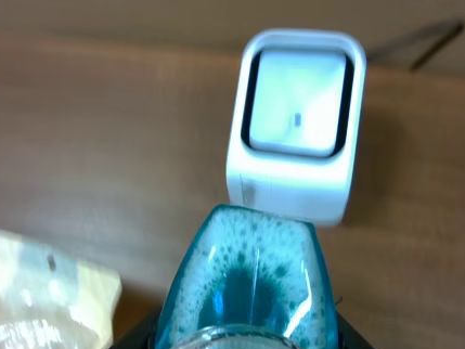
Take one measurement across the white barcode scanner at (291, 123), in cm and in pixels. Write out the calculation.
Actual span: about 8.7 cm
Edges: (234, 115), (356, 132)
Span in pixels = sqrt((356 - 234)^2 + (132 - 115)^2) = 123 px
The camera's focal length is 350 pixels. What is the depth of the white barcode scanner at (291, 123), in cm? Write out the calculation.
Distance = focal length * actual span / span in pixels = 350 * 8.7 / 123 = 24.8 cm
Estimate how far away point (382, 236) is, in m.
0.278
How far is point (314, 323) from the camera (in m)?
0.068
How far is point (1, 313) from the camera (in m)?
0.265
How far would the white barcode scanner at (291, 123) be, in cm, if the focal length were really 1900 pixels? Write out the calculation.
Distance = focal length * actual span / span in pixels = 1900 * 8.7 / 123 = 134.4 cm
